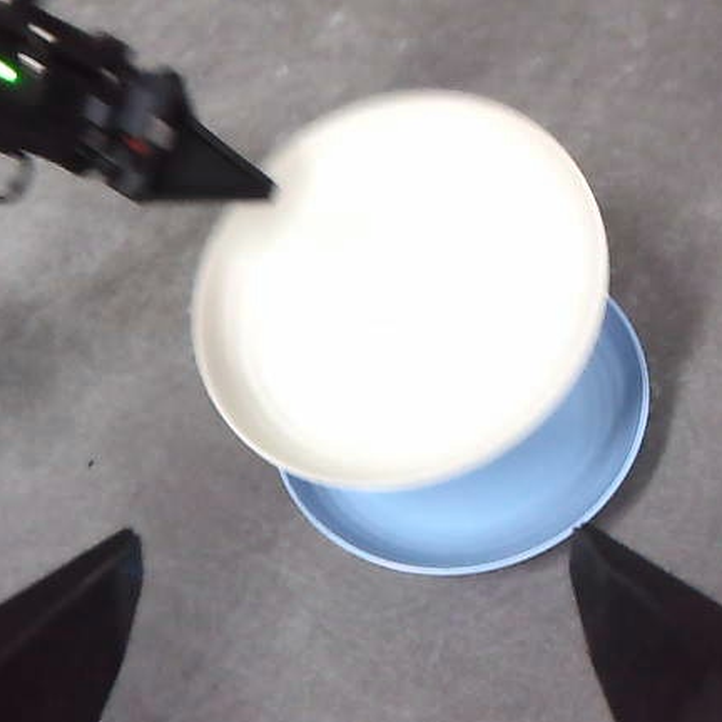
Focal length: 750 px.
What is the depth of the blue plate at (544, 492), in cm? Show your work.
True size: about 16.8 cm
Edges: (344, 548), (648, 389)
Size in the image = sqrt((648 - 344)^2 + (548 - 389)^2) = 343 px
Depth = focal length * true size / size in the image = 750 * 16.8 / 343 = 36.7 cm
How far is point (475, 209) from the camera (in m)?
0.360
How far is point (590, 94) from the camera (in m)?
0.528
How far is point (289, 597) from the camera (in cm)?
39.0
